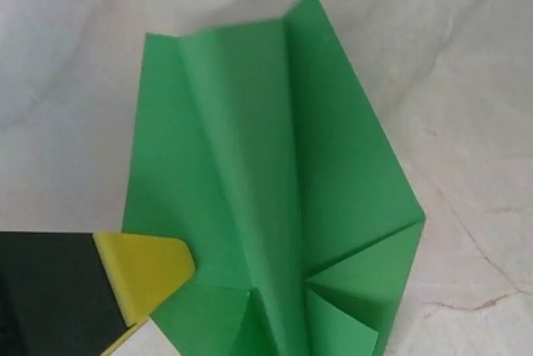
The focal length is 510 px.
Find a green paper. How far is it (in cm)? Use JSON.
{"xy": [275, 264], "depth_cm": 17.9}
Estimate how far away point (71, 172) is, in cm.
30.0
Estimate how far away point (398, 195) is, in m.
0.185
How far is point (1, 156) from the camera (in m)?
0.344
